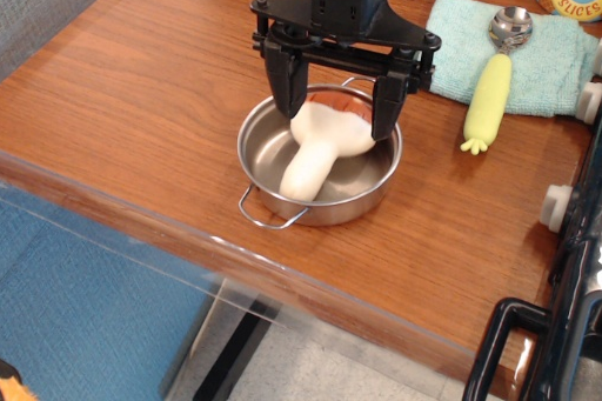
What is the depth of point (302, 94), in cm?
42.0
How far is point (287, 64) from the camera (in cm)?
37.9
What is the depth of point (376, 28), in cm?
36.4
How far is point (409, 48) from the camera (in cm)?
35.5
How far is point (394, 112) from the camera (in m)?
0.38
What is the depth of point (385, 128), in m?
0.39
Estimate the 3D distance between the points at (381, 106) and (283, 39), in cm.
6.3
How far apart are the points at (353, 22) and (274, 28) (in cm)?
4.9
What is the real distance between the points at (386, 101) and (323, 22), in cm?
5.3
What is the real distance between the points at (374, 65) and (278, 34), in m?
0.05
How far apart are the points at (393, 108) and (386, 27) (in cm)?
4.2
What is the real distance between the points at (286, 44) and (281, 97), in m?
0.03
